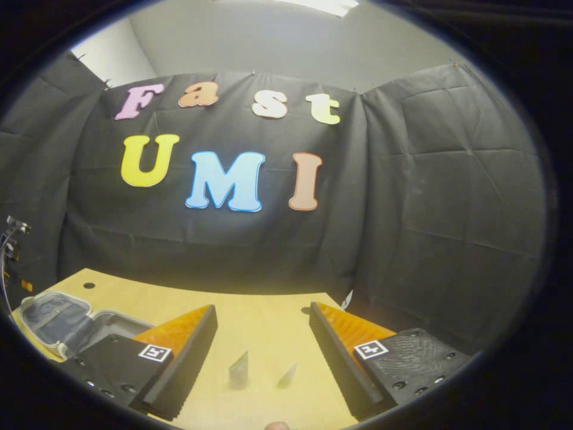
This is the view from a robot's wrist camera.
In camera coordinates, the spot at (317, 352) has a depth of 42 centimetres.
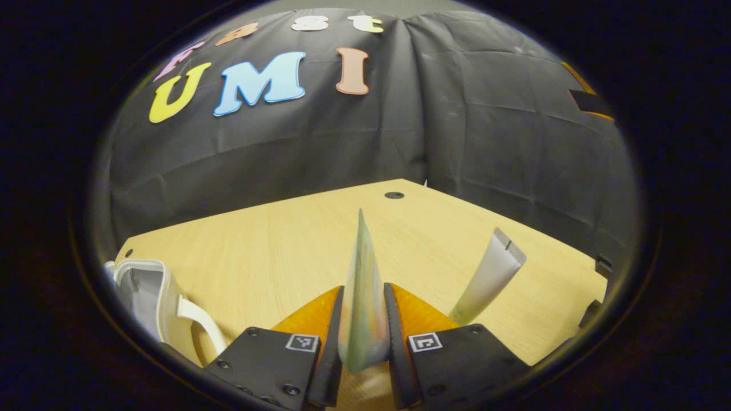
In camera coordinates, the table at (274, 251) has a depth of 30 centimetres.
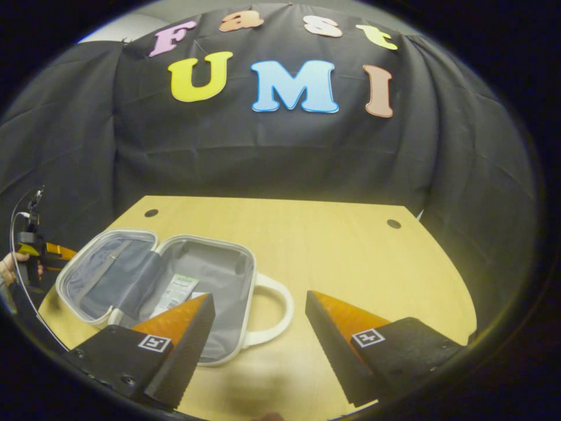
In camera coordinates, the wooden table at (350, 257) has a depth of 47 centimetres.
